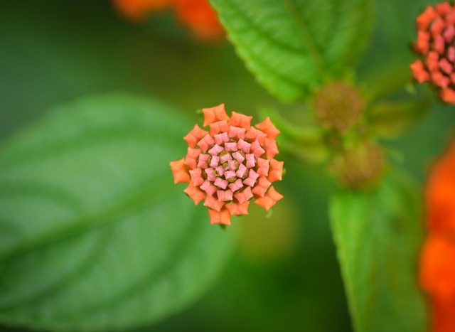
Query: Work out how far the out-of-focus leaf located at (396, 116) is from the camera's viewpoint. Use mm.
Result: The out-of-focus leaf located at (396, 116) appears at a camera distance of 161mm.
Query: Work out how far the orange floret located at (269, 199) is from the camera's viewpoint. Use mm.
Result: The orange floret located at (269, 199) appears at a camera distance of 126mm.
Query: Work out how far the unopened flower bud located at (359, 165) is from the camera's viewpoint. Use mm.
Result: The unopened flower bud located at (359, 165) appears at a camera distance of 158mm.
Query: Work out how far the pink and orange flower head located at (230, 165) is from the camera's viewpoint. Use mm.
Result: The pink and orange flower head located at (230, 165) appears at a camera distance of 125mm.
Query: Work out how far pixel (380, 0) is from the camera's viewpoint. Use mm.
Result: Pixel (380, 0) appears at a camera distance of 199mm.
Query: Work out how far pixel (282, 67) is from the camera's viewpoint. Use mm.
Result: Pixel (282, 67) appears at a camera distance of 155mm.
